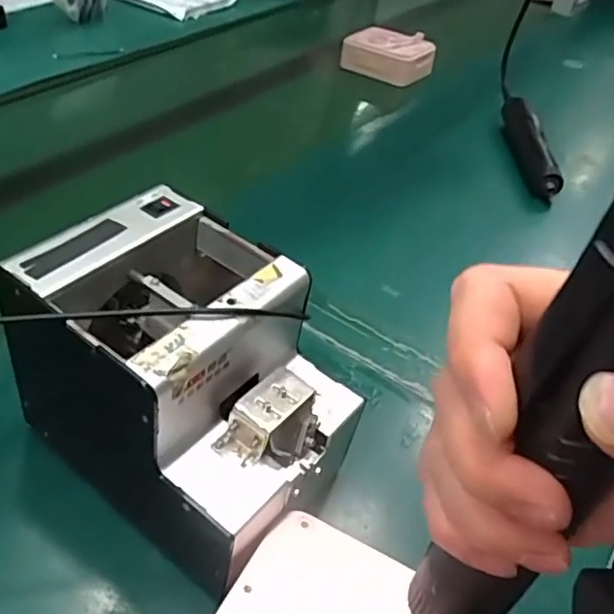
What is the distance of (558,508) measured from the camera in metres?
0.17

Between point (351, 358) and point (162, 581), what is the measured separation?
0.775 ft

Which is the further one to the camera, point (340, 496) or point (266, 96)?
point (266, 96)

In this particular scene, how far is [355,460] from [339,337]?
0.394 feet

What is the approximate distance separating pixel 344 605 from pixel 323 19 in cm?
114.9

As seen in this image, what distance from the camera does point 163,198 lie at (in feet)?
1.27

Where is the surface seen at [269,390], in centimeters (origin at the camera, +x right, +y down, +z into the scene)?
(-2.1, 4.7, 34.8)

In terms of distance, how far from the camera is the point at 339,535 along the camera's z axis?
35.4cm

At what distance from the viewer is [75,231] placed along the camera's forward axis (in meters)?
0.35

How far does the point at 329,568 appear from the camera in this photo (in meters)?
0.34

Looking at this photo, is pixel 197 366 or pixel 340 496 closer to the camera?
pixel 197 366

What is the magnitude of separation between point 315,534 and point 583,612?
0.14 metres

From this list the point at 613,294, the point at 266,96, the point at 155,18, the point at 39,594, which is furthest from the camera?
the point at 155,18

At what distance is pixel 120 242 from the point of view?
35.3cm

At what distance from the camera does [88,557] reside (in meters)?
0.36

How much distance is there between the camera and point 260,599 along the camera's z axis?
311mm

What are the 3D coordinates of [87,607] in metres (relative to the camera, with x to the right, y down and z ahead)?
(-0.126, 0.173, 0.346)

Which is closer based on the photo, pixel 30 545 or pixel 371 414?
pixel 30 545

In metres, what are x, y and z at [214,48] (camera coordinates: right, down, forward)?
(-0.175, -0.485, 1.189)

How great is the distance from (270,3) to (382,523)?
109.1 cm

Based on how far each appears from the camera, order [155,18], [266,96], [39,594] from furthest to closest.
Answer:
[155,18], [266,96], [39,594]

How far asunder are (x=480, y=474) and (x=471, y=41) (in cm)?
160.6

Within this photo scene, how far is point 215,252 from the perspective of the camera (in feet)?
1.29
